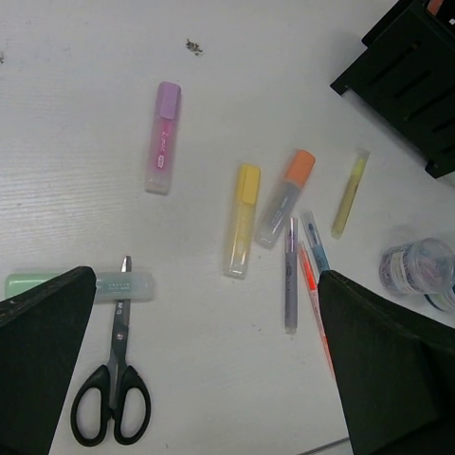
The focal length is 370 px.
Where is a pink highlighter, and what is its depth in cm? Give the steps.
Pixel: (159, 163)
Edges: (156, 192), (170, 82)
Span in the image = √((170 − 156)² + (192 − 82)²) = 111 px
Real span ≈ 11.5 cm
Distance = focal length × real span ÷ span in the image = 370 × 11.5 ÷ 111 = 38.3 cm
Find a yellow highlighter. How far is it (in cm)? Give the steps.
Pixel: (247, 180)
Edges: (232, 277), (251, 165)
Span in the image = √((251 − 232)² + (277 − 165)²) = 114 px
Real span ≈ 11.7 cm
Distance = focal length × real span ÷ span in the image = 370 × 11.7 ÷ 114 = 38.0 cm
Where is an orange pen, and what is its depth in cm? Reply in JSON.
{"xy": [307, 267], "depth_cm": 39.1}
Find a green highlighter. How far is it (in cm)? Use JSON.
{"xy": [113, 284], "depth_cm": 31.6}
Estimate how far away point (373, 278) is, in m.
0.419
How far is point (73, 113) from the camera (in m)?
0.354
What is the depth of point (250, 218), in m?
0.376
